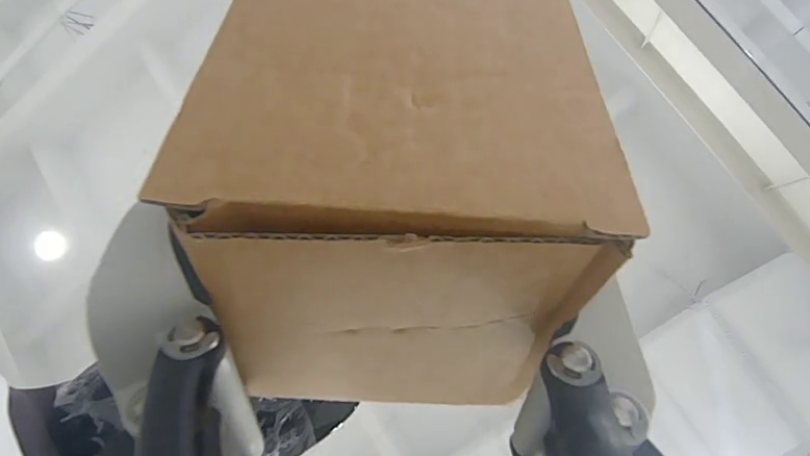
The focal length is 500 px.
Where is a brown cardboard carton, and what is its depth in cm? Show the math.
Pixel: (391, 175)
Edge pixels: (149, 176), (637, 200)
Apparent span = √((637 − 149)² + (200 − 176)²) = 489 px
Physical span ≈ 8.2 cm
Distance = focal length × physical span ÷ apparent span = 500 × 8.2 ÷ 489 = 8.4 cm
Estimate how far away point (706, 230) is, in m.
4.629
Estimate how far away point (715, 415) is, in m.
4.220
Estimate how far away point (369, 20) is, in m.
0.112
